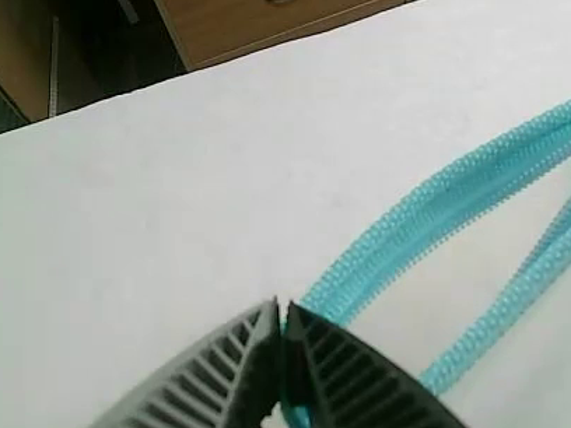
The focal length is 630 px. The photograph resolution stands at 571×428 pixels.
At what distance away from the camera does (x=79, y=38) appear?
7.843 feet

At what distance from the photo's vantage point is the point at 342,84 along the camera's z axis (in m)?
0.582

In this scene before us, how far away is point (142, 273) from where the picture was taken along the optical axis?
508mm

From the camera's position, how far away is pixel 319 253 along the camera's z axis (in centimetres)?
47.2

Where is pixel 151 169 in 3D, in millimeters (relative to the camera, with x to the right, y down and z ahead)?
(-121, -40, 581)

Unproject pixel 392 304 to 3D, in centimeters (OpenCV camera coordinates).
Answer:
(7.3, 6.1, 42.7)

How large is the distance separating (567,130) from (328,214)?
1.090ft

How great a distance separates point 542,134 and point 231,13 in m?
1.613

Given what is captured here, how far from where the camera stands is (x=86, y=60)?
7.839 ft

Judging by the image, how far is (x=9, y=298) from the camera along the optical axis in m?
0.529

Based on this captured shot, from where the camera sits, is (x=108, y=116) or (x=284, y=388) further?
(x=108, y=116)

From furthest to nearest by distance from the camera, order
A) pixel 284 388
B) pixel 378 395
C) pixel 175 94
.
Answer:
pixel 175 94 → pixel 284 388 → pixel 378 395

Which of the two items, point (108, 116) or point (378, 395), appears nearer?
point (378, 395)

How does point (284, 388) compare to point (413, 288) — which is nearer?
point (284, 388)

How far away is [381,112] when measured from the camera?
547 millimetres

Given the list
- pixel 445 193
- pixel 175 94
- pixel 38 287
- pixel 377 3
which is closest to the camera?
pixel 445 193

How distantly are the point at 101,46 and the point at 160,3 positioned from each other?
1028 millimetres

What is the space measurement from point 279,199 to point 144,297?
0.129 metres

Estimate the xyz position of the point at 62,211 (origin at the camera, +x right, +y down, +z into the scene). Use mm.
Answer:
(-199, -2, 577)

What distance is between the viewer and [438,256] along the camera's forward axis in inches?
17.31

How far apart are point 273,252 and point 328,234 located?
4.4 cm

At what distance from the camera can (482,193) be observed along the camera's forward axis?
15.9cm

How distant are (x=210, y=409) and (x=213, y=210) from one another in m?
0.430
